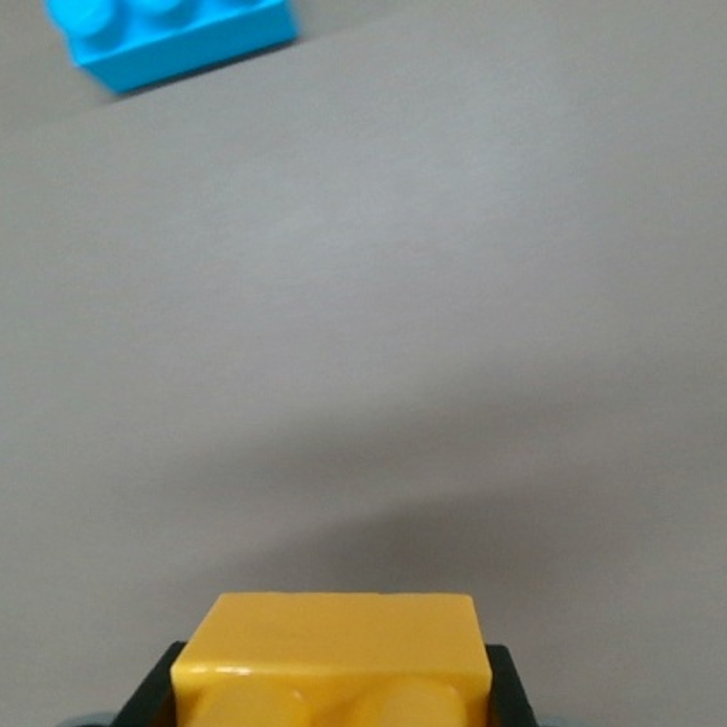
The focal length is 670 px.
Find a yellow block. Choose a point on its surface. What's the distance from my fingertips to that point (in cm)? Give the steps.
Where the fingertips would meet: pixel (339, 673), depth: about 16.4 cm
Yellow block: pixel (343, 702), depth: about 12.5 cm
Forward = object depth - fingertip depth = 12.5 - 16.4 = -3.9 cm
Right of the fingertips: about 0.3 cm
Down from the fingertips: about -1.0 cm
Total distance = sqrt(forward^2 + right^2 + down^2) = sqrt((-3.9)^2 + 0.3^2 + (-1.0)^2) = 4.0 cm
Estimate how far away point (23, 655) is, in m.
0.363
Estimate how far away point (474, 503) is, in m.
0.349
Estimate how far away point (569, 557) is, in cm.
35.4
